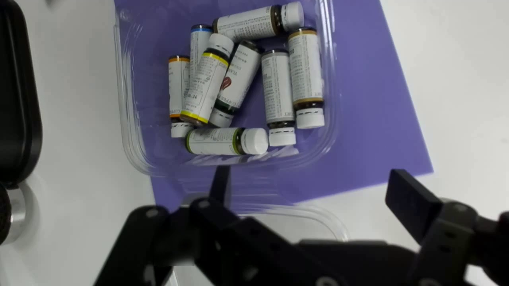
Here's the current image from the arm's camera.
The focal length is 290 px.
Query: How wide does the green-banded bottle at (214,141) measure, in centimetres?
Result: About 2.4 cm across.
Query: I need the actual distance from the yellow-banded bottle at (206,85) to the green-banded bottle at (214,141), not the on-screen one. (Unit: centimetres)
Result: Somewhere around 4.7 cm.
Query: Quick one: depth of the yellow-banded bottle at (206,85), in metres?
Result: Maybe 0.243 m.
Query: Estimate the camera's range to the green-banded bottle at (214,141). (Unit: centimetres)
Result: 25.2 cm, roughly.
